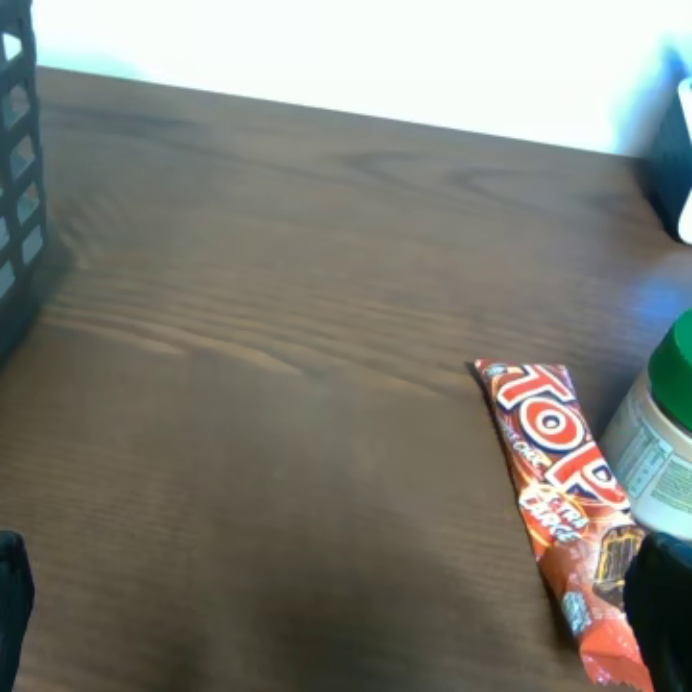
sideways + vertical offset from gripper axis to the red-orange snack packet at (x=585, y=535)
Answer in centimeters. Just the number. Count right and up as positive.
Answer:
[10.5, -10.2]
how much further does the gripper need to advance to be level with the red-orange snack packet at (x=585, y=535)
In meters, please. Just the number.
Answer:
0.117
